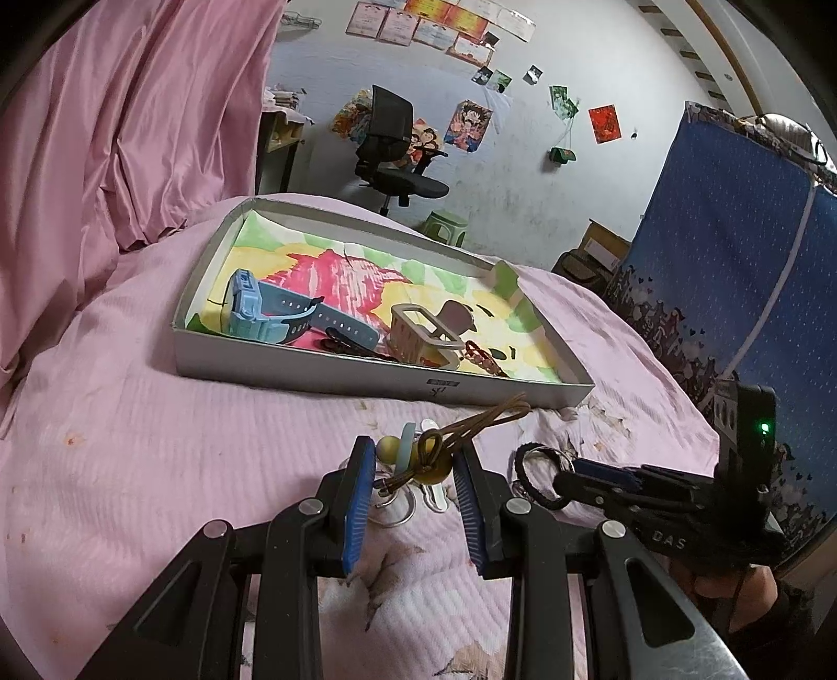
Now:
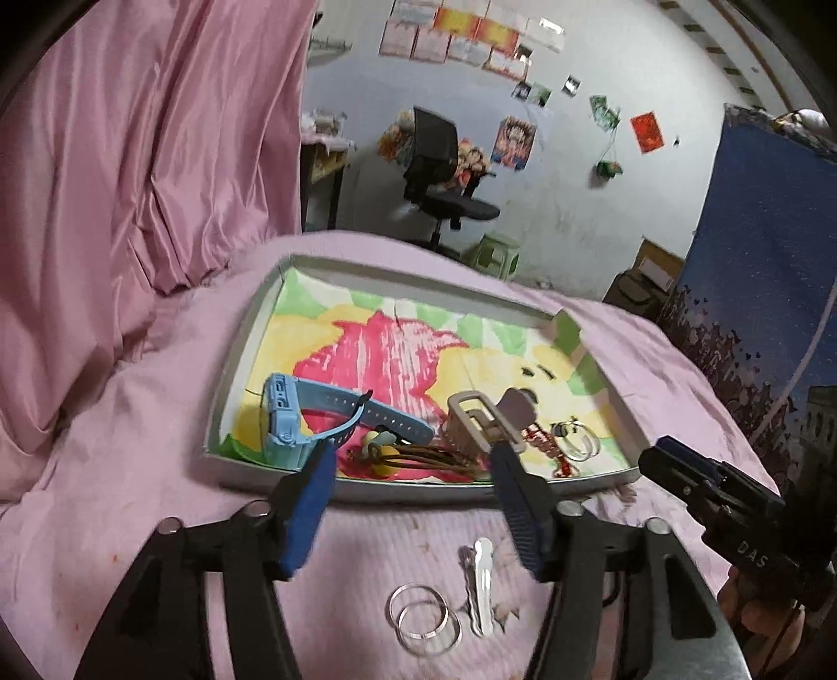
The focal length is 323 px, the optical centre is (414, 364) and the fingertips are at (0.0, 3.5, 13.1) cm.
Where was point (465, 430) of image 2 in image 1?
[406, 327]
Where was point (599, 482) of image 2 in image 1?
[537, 393]
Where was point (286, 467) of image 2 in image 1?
[247, 338]
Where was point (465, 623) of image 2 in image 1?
[419, 497]
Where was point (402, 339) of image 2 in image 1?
[350, 270]
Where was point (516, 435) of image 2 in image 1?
[454, 336]
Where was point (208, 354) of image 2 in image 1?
[174, 274]
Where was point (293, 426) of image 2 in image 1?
[255, 305]
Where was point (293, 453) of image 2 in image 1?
[253, 328]
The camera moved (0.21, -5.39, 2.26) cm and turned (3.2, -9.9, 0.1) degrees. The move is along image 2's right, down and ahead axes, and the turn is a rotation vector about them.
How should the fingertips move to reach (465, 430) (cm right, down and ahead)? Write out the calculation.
Match in image 1: (406, 327)
Lens distortion: small
Without the rotation = (406, 327) rotated by (-3.2, 9.9, -0.1) degrees = (462, 345)
Shift in y = 345 - 430 = -85 px
Pixels from centre = 345 - 364 = -19 px
Depth = (focal length * move down - pixels from centre * move ahead) / shift = (323 * (-5.39) - (-19) * 2.26) / (-85) = (-1740.97 - (-42.94)) / (-85) = -1698.03 / (-85) = 20.0 cm
Right of the camera ≈ 3.3 cm
Down from the camera ≈ 4.2 cm
Offset = (right, down, depth) - fingertips = (3.3, 4.2, 20.0) - (0.0, 3.5, 13.1) = (3.3, 0.7, 6.9) cm
Is that point where the fingertips would close? no
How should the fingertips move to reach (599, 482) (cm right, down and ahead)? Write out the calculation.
Match in image 1: (537, 393)
Lens distortion: too large to triangulate
Depth by eye ≈ 20.6 cm
Right of the camera ≈ 14.3 cm
Down from the camera ≈ 9.1 cm
Offset = (right, down, depth) - fingertips = (14.3, 9.1, 20.6) - (0.0, 3.5, 13.1) = (14.3, 5.6, 7.5) cm
Is that point where the fingertips would close? no
